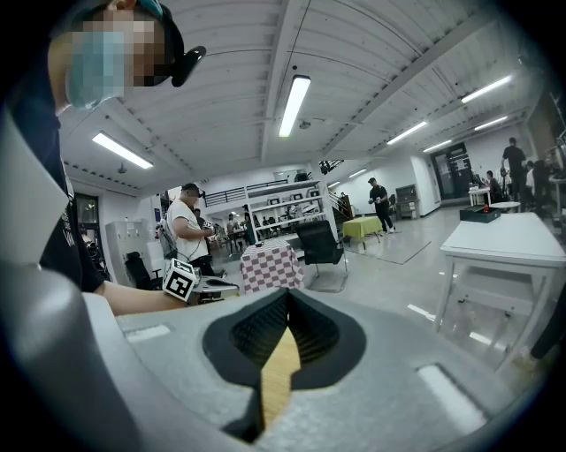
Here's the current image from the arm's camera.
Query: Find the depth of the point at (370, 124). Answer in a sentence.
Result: The depth is 267 centimeters.
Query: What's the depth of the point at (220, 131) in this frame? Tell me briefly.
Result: Approximately 209 centimeters.
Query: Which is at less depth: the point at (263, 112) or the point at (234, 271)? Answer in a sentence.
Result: The point at (263, 112) sits closer.
